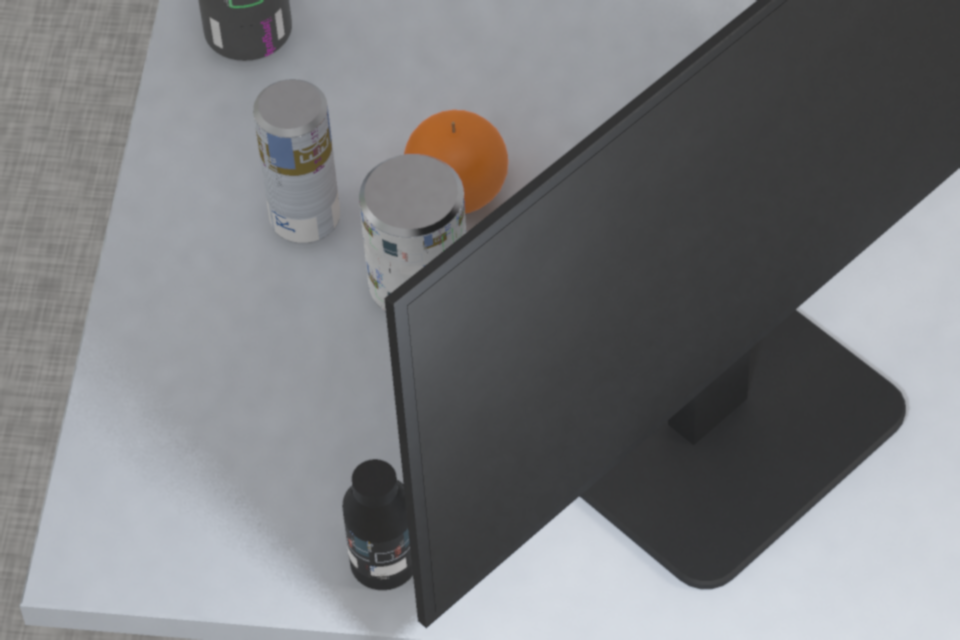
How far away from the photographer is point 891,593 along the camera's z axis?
2064 mm

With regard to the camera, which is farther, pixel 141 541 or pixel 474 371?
pixel 141 541

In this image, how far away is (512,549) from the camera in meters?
1.978

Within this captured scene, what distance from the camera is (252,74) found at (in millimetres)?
2348

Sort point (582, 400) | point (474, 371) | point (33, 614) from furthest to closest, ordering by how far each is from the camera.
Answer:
1. point (33, 614)
2. point (582, 400)
3. point (474, 371)

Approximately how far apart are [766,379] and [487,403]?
39.2 cm

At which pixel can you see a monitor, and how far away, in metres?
(675, 303), 1.932 metres

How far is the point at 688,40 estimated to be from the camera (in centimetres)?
235.2

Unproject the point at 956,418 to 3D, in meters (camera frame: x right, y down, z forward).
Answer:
(0.336, 0.070, 2.143)

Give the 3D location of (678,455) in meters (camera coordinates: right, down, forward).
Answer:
(0.139, 0.095, 2.122)

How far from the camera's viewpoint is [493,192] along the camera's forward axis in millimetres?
2231

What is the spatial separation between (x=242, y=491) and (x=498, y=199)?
311mm

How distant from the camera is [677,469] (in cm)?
211.5

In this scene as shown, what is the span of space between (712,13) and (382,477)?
21.90 inches

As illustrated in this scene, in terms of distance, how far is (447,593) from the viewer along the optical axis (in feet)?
6.374

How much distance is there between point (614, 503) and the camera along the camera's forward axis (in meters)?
2.101

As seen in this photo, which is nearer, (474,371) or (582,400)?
(474,371)

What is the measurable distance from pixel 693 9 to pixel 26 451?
1.119 meters
